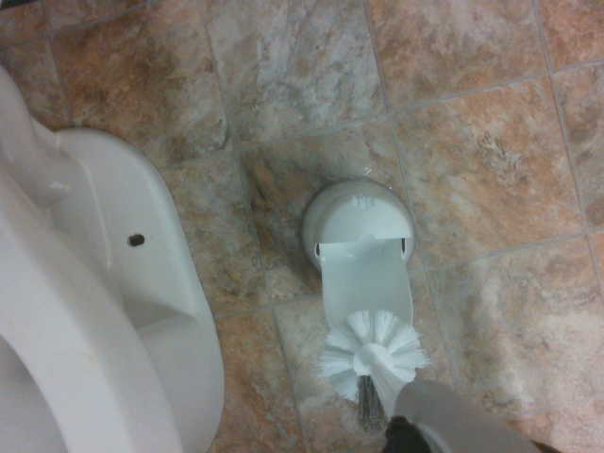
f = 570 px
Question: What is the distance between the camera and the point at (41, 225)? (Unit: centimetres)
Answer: 39.3 centimetres

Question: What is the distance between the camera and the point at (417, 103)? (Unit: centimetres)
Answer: 70.6 centimetres

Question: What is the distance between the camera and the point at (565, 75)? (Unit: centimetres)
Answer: 69.6 centimetres

